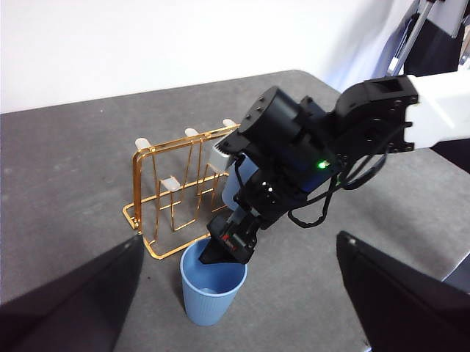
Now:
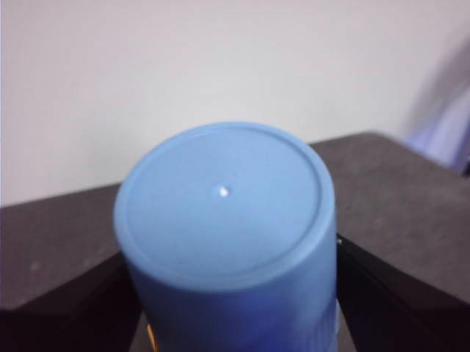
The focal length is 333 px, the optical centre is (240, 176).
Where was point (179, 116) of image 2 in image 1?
[127, 34]
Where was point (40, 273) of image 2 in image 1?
[10, 175]
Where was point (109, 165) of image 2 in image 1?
[59, 80]
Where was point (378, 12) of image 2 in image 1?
out of view
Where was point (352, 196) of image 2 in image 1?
hidden
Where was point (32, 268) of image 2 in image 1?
[1, 171]
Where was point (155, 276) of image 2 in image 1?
moved
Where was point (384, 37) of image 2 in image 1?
out of view
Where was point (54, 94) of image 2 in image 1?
[4, 3]
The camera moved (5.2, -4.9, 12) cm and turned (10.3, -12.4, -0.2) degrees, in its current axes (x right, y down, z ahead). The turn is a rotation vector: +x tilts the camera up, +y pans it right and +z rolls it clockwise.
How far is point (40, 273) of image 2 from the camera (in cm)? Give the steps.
In image 1: (10, 175)
Lens distortion: small
Corrected for the turn = (10, 175) rotated by (-10.3, 12.4, 0.2) degrees = (101, 232)
Disparity in x = 101 − 40 = 61 px
Pixels from centre = 101 − 240 = -139 px
Depth = (focal length × move right − pixels from centre × move ahead) / disparity = (333 × 5.2 − (-139) × 12) / 61 = (1731.6 − (-1668)) / 61 = 3399.6 / 61 = 55.7 cm
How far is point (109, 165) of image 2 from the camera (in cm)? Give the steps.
In image 1: (59, 80)
Lens distortion: small
Corrected for the turn = (59, 80) rotated by (-10.3, 12.4, 0.2) degrees = (148, 147)
Disparity in x = 148 − 109 = 39 px
Pixels from centre = 148 − 240 = -92 px
Depth = (focal length × move right − pixels from centre × move ahead) / disparity = (333 × 5.2 − (-92) × 12) / 39 = (1731.6 − (-1104)) / 39 = 2835.6 / 39 = 72.7 cm
